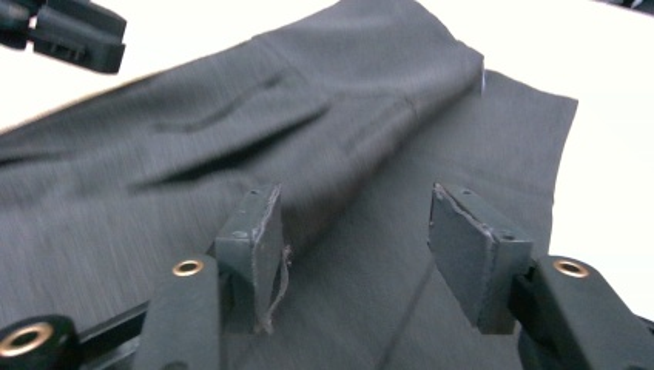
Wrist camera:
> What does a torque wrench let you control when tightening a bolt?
How much torque is applied
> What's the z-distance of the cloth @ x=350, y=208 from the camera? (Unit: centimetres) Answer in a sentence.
The cloth @ x=350, y=208 sits about 20.2 cm away.
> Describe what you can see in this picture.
My two dark gripper fingers are open in front of a dark grey, wrinkled and folded cloth on a white surface, with part of a black object at the top left.
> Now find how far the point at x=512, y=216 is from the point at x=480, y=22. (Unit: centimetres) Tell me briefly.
Straight line: 21.5 cm.
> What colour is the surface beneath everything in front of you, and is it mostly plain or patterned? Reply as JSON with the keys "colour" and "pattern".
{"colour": "white", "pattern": "plain"}
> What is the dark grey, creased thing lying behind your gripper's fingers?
It is a piece of fabric, partly folded over itself.
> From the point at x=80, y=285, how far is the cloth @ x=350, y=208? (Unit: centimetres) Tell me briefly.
About 15.0 cm apart.
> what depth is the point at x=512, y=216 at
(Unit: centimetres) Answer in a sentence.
It's 19.6 cm away.
